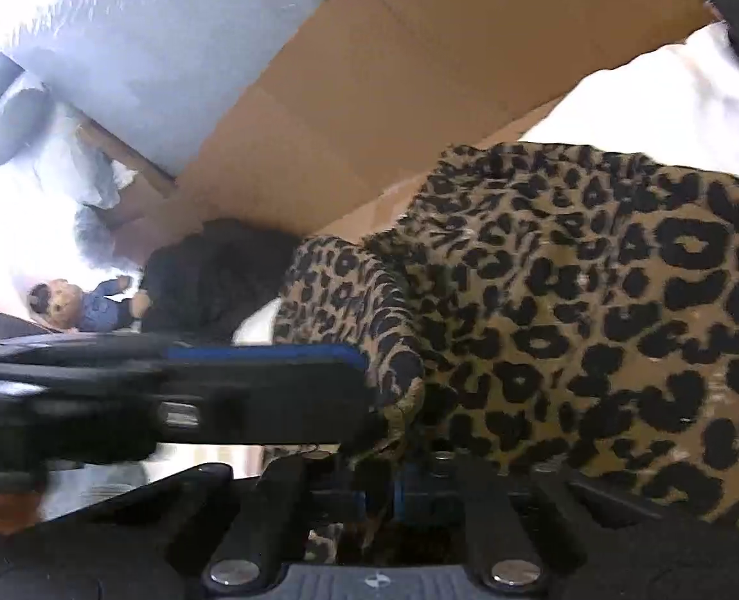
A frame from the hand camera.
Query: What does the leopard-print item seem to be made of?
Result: Soft fabric
Query: Estimate how far from the lens point (161, 284) is. No need to be exact. Tell me briefly.
Result: Along the camera's viewing axis, point (161, 284) is 82 centimeters out.
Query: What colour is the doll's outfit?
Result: The doll's outfit is blue.
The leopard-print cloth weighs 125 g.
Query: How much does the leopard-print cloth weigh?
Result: 125 g
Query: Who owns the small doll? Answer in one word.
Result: Unknown
